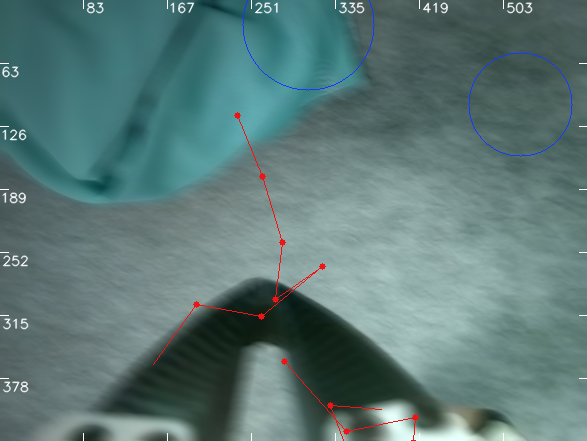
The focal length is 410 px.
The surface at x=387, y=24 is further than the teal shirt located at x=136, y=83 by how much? 3.4 centimetres
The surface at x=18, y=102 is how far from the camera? 16.3 centimetres
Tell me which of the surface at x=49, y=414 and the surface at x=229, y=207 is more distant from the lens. The surface at x=49, y=414
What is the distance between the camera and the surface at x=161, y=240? 22.8 centimetres
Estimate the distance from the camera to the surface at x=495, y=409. 23.8 centimetres
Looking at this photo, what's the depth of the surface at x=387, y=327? 23.0 centimetres
